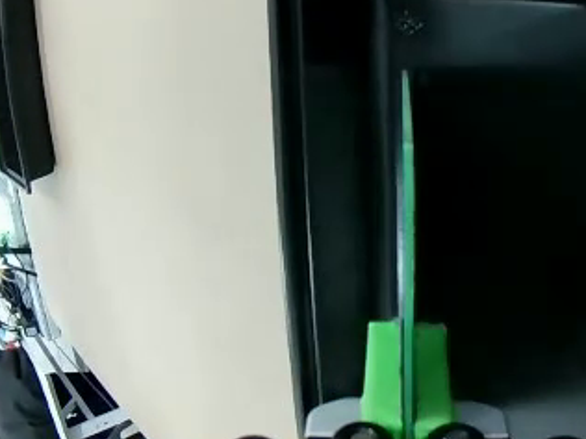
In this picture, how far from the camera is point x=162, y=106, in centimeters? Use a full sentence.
In this image, the depth of point x=162, y=106 is roughly 32.7 centimeters.
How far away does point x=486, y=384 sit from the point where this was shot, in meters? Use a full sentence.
The distance from the camera to point x=486, y=384 is 0.186 meters.
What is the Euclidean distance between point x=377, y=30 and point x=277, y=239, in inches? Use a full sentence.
The estimated distance from point x=277, y=239 to point x=377, y=30 is 4.3 inches.
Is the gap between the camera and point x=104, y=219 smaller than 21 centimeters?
no
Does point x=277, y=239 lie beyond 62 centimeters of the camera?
no
